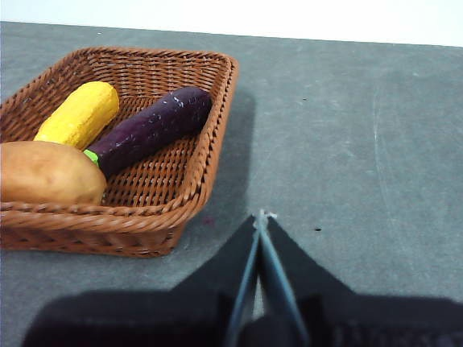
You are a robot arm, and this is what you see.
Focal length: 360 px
**Question:** Before I do anything, I need to know how wide the dark purple eggplant is. Answer in m.
**Answer:** 0.040

**Question:** How far off is the potato from whoever took this picture (m)?
**Answer:** 0.233

**Question:** Is it the basket or the dark purple eggplant that's closer to the camera?
**Answer:** basket

